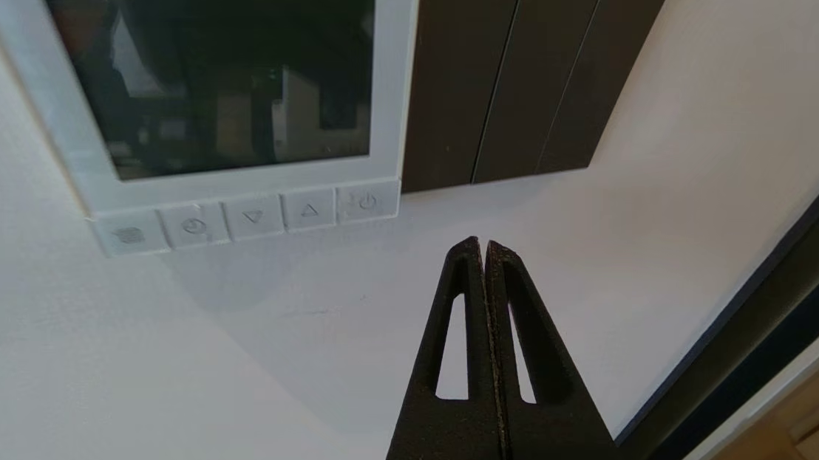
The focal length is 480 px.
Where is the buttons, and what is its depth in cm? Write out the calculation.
Position in the image: (250, 218)
Opposite edges: (227, 222), (281, 213)
Apparent size = √((281 - 227)² + (222 - 213)²) = 55 px
Physical size ≈ 1.5 cm
Depth = focal length × physical size / apparent size = 480 × 1.5 / 55 = 13.1 cm
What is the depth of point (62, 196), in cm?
13.1
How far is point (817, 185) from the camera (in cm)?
32.5
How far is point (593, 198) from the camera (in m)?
0.228
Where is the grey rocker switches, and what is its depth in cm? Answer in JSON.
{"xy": [516, 86], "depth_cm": 15.0}
